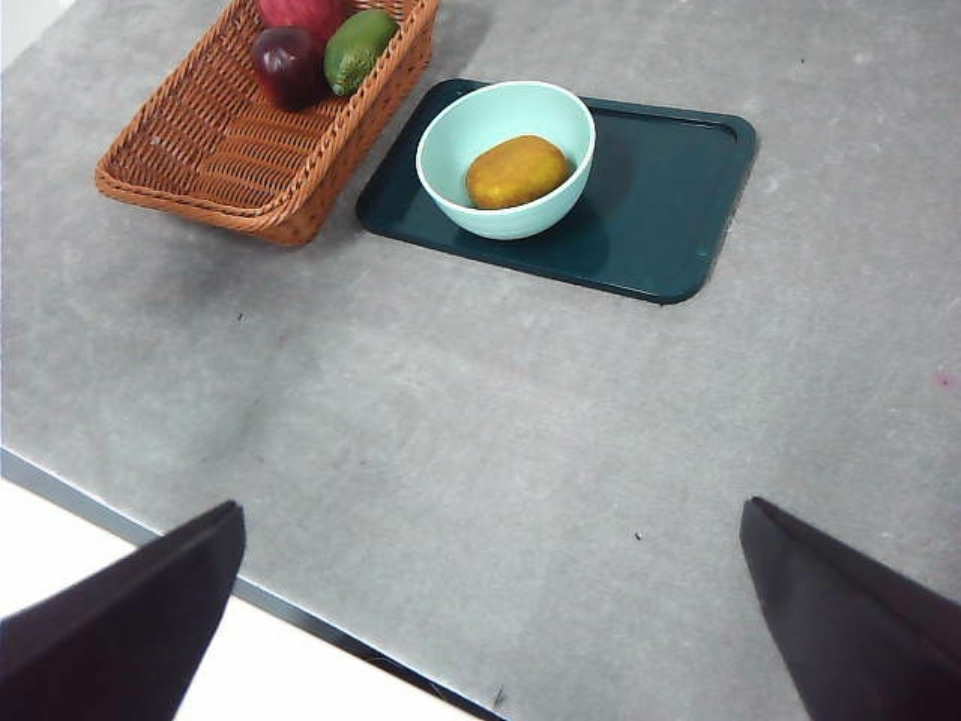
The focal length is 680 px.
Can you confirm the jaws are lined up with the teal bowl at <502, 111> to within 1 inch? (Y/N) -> N.
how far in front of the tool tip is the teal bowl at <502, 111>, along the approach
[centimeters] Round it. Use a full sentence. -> The teal bowl at <502, 111> lies ahead of the gripper tips, along the gripper axis, by 41 centimeters.
